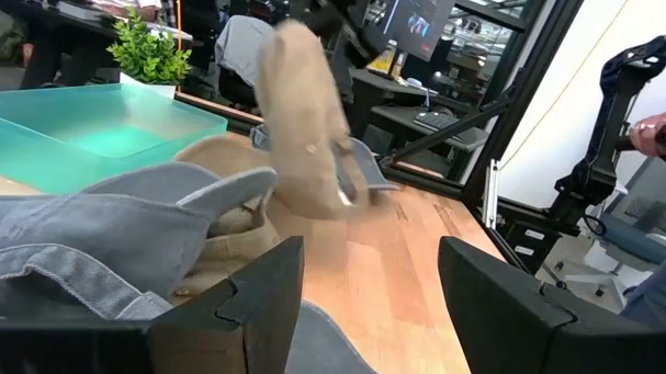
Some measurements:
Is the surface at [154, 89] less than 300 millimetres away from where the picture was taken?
No
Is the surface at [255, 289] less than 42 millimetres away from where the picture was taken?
No
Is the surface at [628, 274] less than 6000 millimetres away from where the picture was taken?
Yes
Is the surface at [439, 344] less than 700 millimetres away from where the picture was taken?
Yes
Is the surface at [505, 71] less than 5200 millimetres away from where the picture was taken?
Yes
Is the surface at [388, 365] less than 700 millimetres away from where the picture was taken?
Yes
